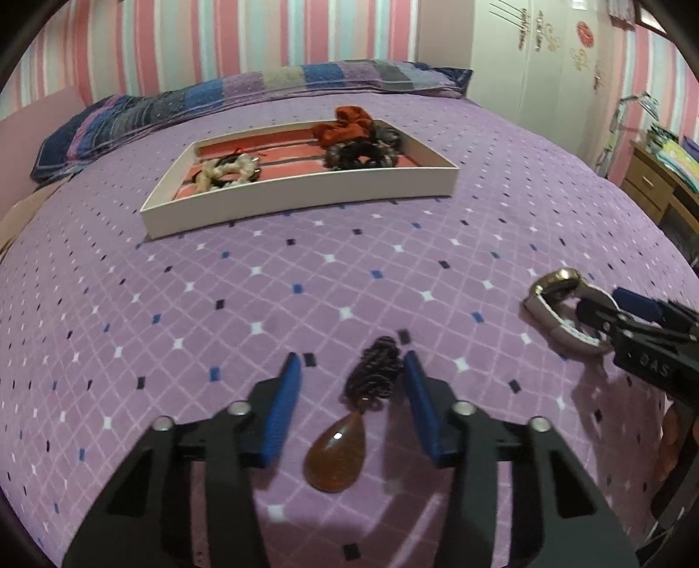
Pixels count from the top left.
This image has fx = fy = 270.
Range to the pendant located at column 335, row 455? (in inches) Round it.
4 in.
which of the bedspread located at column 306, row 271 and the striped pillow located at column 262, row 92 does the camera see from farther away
The striped pillow.
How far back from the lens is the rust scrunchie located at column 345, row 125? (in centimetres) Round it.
38 cm.
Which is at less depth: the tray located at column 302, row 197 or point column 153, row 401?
Point column 153, row 401.
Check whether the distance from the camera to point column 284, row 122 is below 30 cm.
No.
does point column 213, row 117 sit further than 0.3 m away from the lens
Yes.
